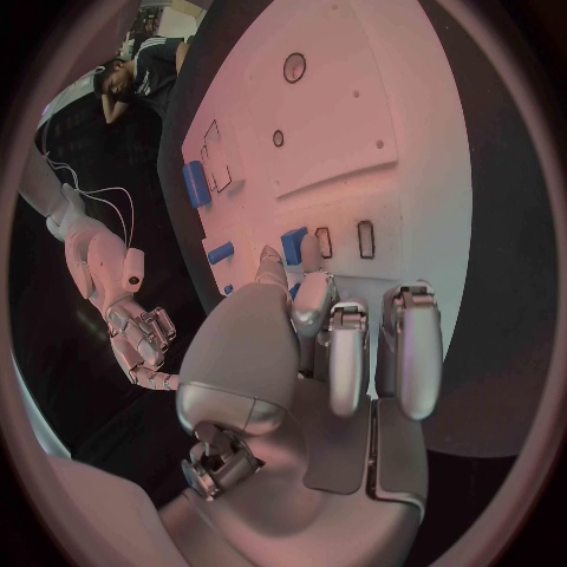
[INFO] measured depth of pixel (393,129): 6.6 cm.
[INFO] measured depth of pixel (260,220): 16.5 cm.
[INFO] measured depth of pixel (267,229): 16.4 cm.
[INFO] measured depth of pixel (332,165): 9.8 cm.
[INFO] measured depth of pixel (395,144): 7.0 cm.
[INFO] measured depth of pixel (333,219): 11.6 cm.
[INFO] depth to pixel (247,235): 18.8 cm.
